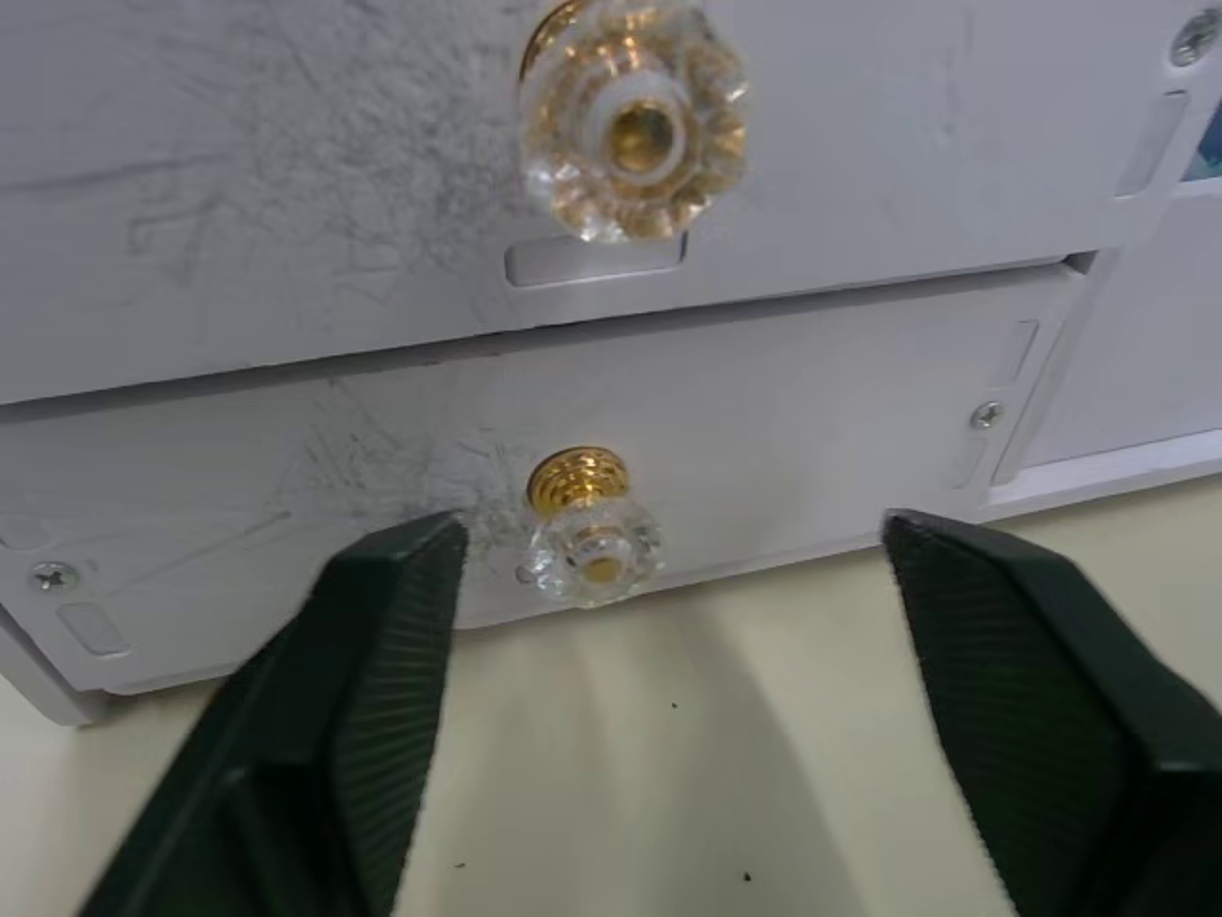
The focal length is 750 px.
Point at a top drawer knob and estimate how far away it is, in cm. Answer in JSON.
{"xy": [634, 94], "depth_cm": 6.1}
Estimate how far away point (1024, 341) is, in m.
0.107
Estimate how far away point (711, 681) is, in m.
0.120
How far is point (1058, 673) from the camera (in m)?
0.064
